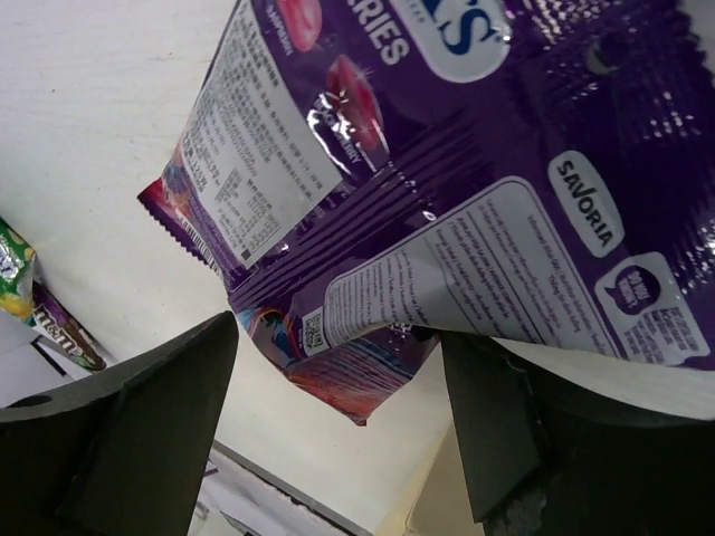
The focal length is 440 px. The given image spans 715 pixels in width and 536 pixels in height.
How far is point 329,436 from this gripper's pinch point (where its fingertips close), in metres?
0.182

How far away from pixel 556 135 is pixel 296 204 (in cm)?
5.8

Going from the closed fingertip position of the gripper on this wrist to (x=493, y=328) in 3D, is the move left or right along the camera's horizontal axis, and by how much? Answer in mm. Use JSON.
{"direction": "right", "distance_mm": 34}

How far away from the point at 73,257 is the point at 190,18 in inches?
11.58

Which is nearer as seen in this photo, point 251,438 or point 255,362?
point 255,362

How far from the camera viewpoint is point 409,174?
0.267 feet

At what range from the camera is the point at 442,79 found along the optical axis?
0.238 feet

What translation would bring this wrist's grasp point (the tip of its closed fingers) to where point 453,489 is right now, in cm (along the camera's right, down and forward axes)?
(4.5, 7.0, 2.6)

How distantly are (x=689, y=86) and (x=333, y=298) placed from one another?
0.077 m

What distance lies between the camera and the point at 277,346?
135 millimetres

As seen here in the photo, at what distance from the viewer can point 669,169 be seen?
0.209 feet

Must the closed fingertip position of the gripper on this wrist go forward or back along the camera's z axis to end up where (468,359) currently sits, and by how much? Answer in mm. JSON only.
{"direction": "back", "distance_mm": 34}

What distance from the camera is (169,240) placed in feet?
0.784

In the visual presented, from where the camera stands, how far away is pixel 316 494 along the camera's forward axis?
43.0cm

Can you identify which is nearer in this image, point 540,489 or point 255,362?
point 540,489

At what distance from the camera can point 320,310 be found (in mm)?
114

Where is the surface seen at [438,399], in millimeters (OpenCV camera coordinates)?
(36, 56, 197)

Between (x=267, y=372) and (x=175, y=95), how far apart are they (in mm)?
182

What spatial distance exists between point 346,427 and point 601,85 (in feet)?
0.818

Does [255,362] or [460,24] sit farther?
[255,362]

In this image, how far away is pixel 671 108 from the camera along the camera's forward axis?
0.062 metres

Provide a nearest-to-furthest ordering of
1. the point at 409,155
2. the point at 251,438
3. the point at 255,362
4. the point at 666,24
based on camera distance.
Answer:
the point at 666,24
the point at 409,155
the point at 255,362
the point at 251,438

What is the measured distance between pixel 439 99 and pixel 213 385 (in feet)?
0.313

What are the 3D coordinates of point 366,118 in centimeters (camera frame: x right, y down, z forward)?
(0.2, -3.0, 8.3)

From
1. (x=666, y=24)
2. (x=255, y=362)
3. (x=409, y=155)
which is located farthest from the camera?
(x=255, y=362)

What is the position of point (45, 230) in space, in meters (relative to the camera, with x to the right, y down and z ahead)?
(-0.252, -0.036, 0.349)

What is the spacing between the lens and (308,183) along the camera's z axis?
0.324 feet
